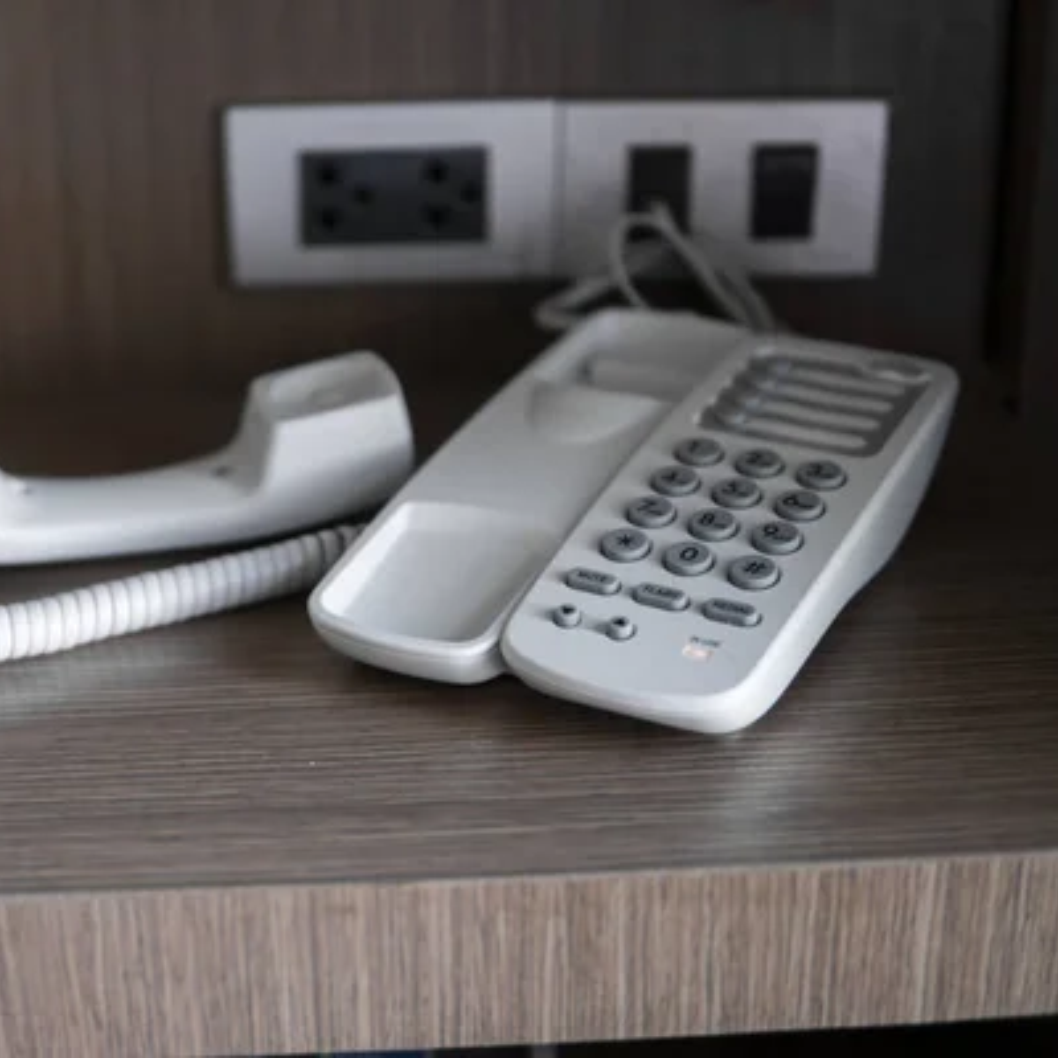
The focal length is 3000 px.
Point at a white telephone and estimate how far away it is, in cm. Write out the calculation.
Position in the image: (649, 522)
Endpoints: (316, 628), (950, 416)
Size in the image = √((950 − 316)² + (628 − 416)²) = 669 px
Physical size ≈ 20.1 cm
Depth = focal length × physical size ÷ size in the image = 3000 × 20.1 ÷ 669 = 90.1 cm
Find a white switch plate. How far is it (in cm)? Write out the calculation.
Position in the image: (374, 130)
Endpoints: (228, 194), (554, 186)
Size in the image = √((554 − 228)² + (194 − 186)²) = 326 px
Physical size ≈ 11.7 cm
Depth = focal length × physical size ÷ size in the image = 3000 × 11.7 ÷ 326 = 107.7 cm
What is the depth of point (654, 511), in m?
0.890
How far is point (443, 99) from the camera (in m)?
1.066
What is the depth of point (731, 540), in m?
0.882
